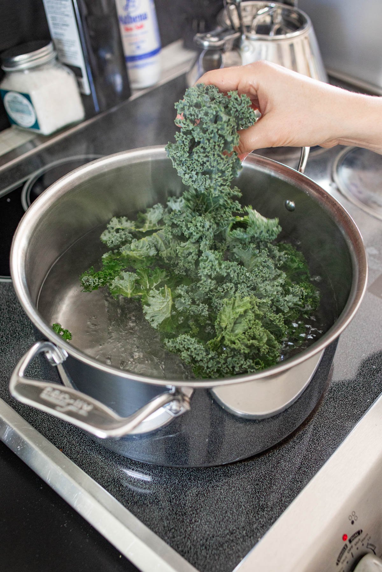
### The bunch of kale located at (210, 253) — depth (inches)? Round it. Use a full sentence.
The camera is separated from the bunch of kale located at (210, 253) by 21 in.

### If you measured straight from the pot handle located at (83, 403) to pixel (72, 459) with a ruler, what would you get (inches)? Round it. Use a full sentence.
A straight line from the pot handle located at (83, 403) to pixel (72, 459) would be 4 in long.

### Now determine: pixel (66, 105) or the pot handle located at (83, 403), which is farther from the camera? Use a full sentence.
Comparing the pot handle located at (83, 403) and pixel (66, 105), the more distant object is pixel (66, 105).

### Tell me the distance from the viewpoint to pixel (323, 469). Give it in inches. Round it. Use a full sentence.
Pixel (323, 469) has a depth from the camera of 19 in.

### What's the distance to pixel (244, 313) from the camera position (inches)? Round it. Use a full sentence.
From the viewpoint of this photo, pixel (244, 313) is 20 in away.

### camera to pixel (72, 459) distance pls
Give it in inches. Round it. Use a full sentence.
The depth of pixel (72, 459) is 19 in.

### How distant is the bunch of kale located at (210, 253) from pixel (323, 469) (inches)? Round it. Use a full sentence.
Measured in 3D, the distance from pixel (323, 469) to the bunch of kale located at (210, 253) is 8 in.

